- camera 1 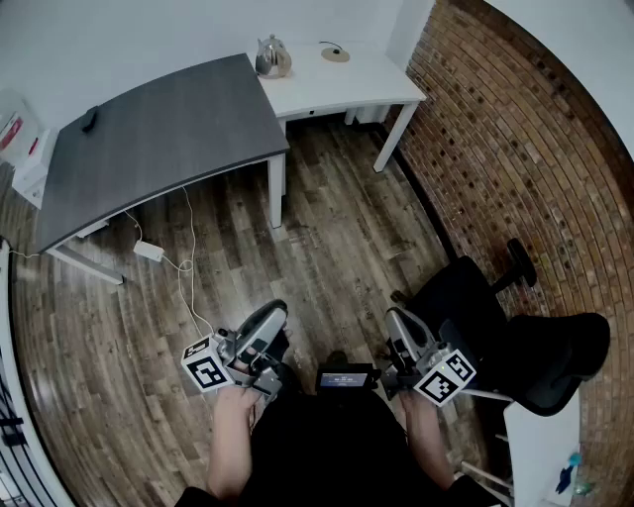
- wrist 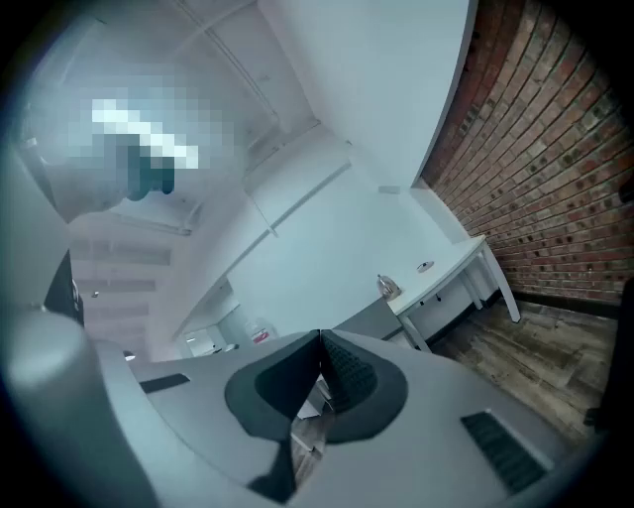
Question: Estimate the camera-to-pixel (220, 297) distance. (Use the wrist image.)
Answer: I'd say 2.40 m.

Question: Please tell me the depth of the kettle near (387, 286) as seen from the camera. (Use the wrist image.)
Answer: Roughly 1.06 m.

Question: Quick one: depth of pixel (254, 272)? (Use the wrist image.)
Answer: It's about 1.85 m away.

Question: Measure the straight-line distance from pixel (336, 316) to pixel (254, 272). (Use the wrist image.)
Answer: Approximately 1.15 m.

